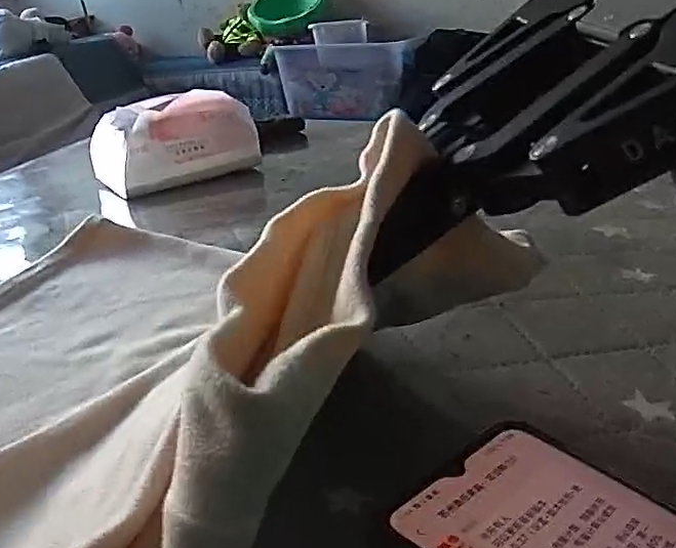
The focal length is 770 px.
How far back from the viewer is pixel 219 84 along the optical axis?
2602mm

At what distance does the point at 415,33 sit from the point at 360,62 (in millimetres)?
294

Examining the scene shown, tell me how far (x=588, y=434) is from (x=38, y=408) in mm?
217

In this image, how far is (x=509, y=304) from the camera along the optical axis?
0.373m

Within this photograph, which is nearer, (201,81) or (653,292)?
(653,292)

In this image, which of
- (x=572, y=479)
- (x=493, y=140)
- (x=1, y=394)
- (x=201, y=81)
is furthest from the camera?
(x=201, y=81)

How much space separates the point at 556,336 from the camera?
341 mm

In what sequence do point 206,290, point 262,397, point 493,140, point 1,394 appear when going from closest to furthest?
point 262,397 → point 493,140 → point 1,394 → point 206,290

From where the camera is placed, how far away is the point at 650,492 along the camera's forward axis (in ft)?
0.781

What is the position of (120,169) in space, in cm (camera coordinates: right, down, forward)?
(-16.5, -8.6, 57.9)

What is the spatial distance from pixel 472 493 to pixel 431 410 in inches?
2.69

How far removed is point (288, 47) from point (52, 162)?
1.732m

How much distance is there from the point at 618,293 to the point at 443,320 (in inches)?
4.10

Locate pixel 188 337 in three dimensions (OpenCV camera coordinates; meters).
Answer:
(-0.067, 0.028, 0.335)

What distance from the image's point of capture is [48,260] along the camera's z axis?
44.1cm

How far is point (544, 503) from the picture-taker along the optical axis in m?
0.214

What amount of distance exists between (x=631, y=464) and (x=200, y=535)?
0.578 ft

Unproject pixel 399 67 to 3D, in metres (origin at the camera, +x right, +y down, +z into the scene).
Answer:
(0.207, -0.642, 2.294)

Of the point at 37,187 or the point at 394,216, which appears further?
the point at 37,187

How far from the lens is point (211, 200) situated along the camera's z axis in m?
0.562

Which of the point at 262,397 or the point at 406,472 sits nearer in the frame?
the point at 262,397

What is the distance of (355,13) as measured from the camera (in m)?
2.545

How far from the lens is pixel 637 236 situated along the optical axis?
47.0 centimetres
